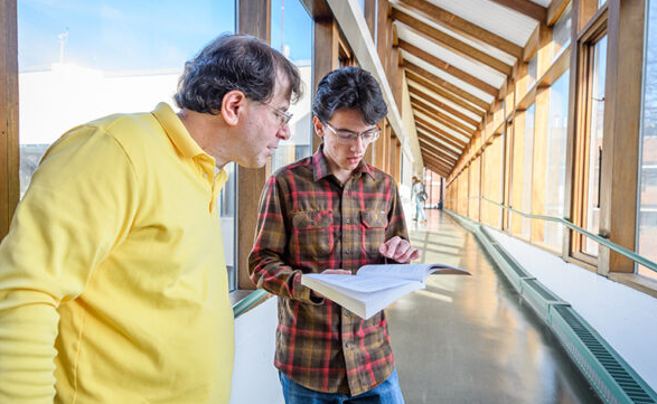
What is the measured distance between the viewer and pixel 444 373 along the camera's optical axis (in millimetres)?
3009

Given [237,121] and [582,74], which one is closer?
[237,121]

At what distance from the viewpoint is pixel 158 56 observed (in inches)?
64.0

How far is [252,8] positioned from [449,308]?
12.3ft

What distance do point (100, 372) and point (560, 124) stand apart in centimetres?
684

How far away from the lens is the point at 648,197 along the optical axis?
322 centimetres

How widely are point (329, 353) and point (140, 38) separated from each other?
1.31m

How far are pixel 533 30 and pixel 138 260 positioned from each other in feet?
27.1

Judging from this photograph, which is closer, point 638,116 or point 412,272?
point 412,272

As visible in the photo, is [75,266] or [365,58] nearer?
[75,266]

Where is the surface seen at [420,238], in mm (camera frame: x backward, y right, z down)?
(-10556, 2388, 965)

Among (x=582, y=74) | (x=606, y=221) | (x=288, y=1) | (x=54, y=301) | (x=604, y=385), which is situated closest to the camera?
(x=54, y=301)

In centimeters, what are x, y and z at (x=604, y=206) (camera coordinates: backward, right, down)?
(-347, 235, 4)

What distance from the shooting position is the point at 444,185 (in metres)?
38.8

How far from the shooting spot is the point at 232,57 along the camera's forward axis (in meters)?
0.90

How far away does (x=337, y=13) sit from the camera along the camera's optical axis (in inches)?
136

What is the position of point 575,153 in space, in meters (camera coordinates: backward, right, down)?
(-4.81, 2.91, -0.56)

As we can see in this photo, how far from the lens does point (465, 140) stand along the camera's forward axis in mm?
18001

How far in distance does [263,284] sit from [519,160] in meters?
8.45

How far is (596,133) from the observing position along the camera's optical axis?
459cm

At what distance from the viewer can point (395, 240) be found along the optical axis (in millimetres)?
1367

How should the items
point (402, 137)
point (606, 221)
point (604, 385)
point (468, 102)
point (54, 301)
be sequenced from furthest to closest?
1. point (468, 102)
2. point (402, 137)
3. point (606, 221)
4. point (604, 385)
5. point (54, 301)

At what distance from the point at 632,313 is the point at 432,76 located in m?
10.9
